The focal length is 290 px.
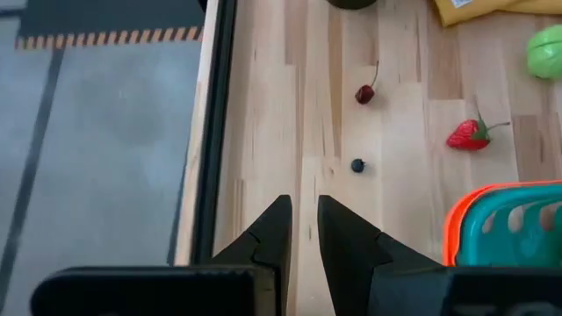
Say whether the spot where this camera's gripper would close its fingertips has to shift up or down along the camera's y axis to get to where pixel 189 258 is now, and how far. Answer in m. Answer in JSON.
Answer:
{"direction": "down", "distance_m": 0.087}

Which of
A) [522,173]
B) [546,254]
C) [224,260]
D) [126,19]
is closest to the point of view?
[224,260]

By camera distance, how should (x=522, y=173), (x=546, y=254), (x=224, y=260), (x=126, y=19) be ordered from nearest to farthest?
1. (x=224, y=260)
2. (x=546, y=254)
3. (x=522, y=173)
4. (x=126, y=19)

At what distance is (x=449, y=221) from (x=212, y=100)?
0.276m

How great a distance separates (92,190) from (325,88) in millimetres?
1343

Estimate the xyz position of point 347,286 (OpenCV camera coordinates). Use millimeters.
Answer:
(17, 33, 74)

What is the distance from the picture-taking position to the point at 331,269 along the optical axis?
8.7 cm

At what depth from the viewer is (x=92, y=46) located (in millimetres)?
1478

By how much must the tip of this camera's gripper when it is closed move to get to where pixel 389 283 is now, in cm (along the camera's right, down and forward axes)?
(1.0, 0.4, -5.7)

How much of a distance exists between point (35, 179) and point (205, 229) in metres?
1.516

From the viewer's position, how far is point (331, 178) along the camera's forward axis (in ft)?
1.040

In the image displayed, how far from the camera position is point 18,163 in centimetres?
138.8

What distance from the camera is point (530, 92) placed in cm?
30.3

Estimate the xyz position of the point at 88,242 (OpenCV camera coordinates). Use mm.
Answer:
(-857, 362, 1239)

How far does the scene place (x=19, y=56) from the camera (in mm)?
1542

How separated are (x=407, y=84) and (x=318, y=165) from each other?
0.457 ft

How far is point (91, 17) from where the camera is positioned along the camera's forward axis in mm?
1523

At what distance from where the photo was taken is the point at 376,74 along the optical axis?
33.0 centimetres

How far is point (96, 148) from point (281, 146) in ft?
4.382

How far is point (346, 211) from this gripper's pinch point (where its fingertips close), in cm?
2.2

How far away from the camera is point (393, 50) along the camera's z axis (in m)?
0.337

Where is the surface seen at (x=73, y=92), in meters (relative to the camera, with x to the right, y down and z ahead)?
(-1.065, -0.346, 1.430)

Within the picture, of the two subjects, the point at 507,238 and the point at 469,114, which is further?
the point at 469,114

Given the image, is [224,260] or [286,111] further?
[286,111]

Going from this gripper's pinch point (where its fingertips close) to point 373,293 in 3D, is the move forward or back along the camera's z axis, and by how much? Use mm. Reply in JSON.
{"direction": "back", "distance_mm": 50}

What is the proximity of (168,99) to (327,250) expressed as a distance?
1.398 meters
